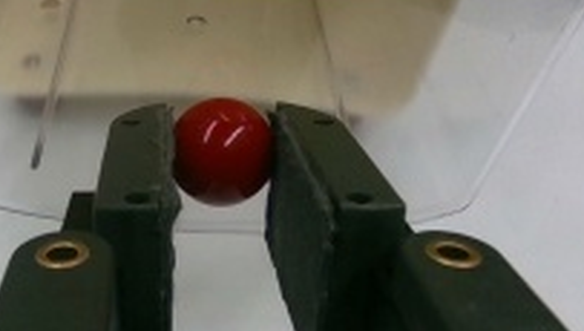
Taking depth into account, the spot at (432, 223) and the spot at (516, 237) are 23 millimeters apart.
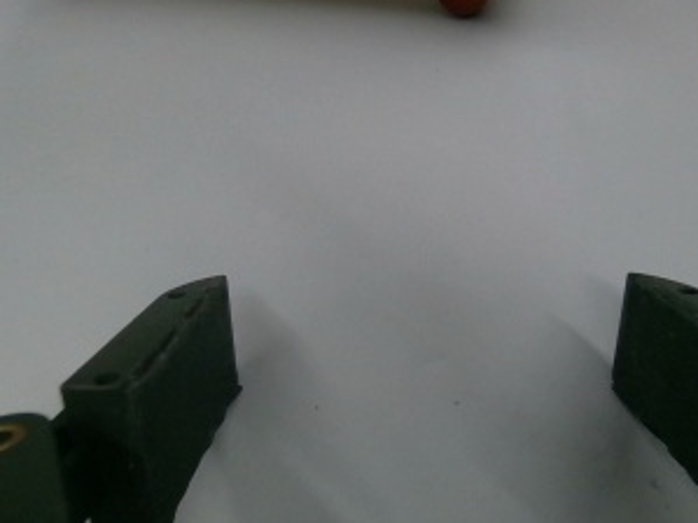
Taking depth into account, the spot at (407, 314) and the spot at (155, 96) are 90 millimeters apart.
